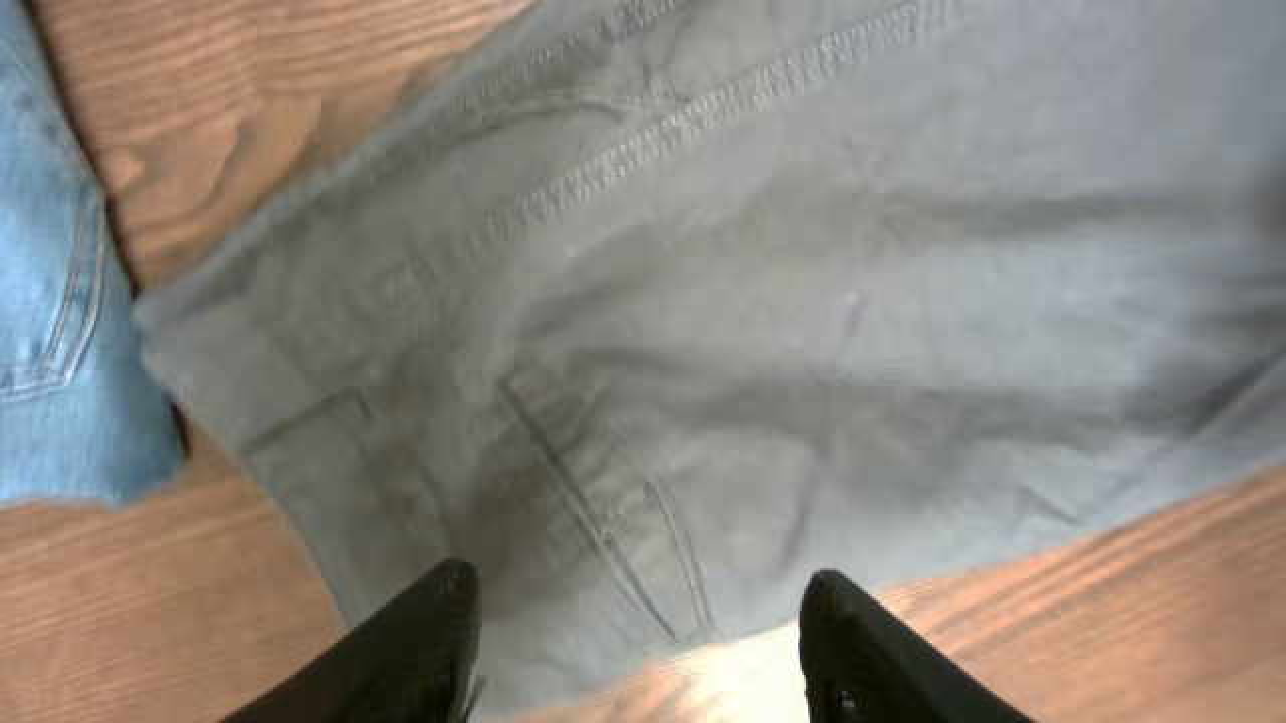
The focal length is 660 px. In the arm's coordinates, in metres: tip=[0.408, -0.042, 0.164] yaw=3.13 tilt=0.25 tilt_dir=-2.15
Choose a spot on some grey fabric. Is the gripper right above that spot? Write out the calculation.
Grey fabric: pixel (784, 290)
Spot straight below the gripper: (584, 343)
Gap right in the image ~ 0.081 m
Gap up in the image ~ 0.020 m
Image right, in the arm's axes = (cos(yaw), sin(yaw)) = (cos(3.13), sin(3.13)) = (-1.000, 0.012)
Image up, in the arm's axes = (-sin(yaw), cos(yaw)) = (-0.012, -1.000)
Move = gap right * image right + gap up * image up = 0.081 * (-1.000, 0.012) + 0.020 * (-0.012, -1.000) = (-0.081, -0.019) m
Goal = tip + move = (0.408, -0.042) + (-0.081, -0.019) = (0.327, -0.061) m
Length of the move = sqrt((-0.081)**2 + (-0.019)**2) = 0.083 m
Lined up (within 0.02 m)? 0.083 >= 0.02, so no
